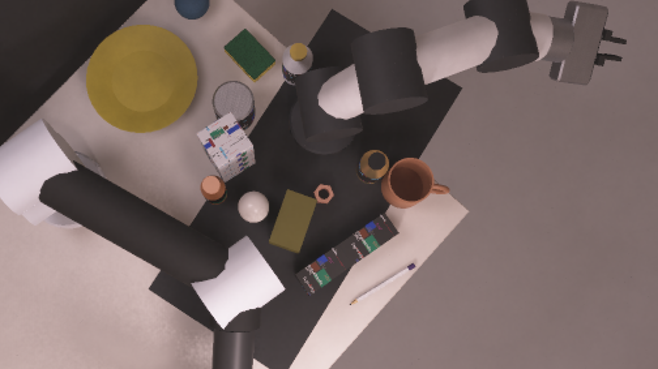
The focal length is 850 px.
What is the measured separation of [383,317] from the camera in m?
2.33

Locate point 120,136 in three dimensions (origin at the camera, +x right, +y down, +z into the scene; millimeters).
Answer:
(-391, -90, 1574)

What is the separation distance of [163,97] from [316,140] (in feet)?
1.08

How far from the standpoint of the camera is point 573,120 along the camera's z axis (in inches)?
95.80

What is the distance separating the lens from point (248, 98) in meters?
1.49

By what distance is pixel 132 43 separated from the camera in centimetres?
158.8

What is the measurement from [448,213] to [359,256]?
191 mm

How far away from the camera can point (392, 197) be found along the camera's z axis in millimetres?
1525

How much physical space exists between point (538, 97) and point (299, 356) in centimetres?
122.9

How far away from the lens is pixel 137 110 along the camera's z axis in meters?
1.58

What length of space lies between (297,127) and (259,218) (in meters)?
0.18

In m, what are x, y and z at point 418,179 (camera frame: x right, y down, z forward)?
(0.165, -0.010, 1.597)

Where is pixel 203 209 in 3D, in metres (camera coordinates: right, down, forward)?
(-0.233, 0.046, 1.567)

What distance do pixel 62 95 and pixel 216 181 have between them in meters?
0.37

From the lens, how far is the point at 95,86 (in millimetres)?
1566

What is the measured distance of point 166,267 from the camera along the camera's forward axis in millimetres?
1345

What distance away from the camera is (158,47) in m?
1.59
